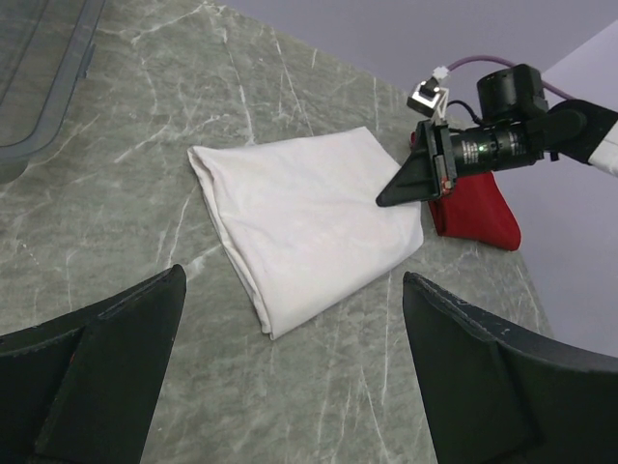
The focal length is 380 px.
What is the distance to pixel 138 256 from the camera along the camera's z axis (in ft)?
1.144

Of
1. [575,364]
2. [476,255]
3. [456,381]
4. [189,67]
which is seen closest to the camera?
[575,364]

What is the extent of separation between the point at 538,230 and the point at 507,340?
0.859m

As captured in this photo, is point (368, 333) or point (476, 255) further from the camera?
point (476, 255)

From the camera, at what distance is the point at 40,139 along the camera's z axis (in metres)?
0.257

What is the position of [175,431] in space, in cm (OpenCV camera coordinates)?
(-10.8, 16.0, 30.5)

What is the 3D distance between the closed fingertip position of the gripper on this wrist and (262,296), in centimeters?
23.8

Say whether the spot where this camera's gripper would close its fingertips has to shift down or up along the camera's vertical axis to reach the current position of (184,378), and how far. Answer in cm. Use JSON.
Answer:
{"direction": "down", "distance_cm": 10.7}

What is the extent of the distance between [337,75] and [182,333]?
54.1 cm

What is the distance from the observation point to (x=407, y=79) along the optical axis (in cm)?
80.2

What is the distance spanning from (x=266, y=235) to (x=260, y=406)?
17.0cm

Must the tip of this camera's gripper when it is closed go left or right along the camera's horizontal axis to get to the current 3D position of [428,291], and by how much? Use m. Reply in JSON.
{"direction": "right", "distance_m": 0.044}

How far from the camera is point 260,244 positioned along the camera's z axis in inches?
15.68

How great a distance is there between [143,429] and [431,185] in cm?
45.3

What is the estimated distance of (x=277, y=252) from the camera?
40.5 cm

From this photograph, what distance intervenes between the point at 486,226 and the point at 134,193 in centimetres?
60.1

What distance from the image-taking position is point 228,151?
0.434 m

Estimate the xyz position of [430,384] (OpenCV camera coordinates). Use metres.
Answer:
(0.037, 0.045, 0.114)

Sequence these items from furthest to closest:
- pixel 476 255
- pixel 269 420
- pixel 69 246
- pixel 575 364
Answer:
pixel 476 255 → pixel 269 420 → pixel 69 246 → pixel 575 364

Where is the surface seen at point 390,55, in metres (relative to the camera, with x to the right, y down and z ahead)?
(0.163, -0.351, 0.738)

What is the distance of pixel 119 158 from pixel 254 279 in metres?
0.184

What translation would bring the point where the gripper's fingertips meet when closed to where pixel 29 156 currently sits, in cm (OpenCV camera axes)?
(-18.2, -7.1, 10.3)

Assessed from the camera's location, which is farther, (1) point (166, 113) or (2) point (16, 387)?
(1) point (166, 113)

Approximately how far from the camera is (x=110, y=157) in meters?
0.374

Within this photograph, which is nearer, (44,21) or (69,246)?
(69,246)

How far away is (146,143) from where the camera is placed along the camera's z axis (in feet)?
1.326

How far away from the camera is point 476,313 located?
0.099 metres
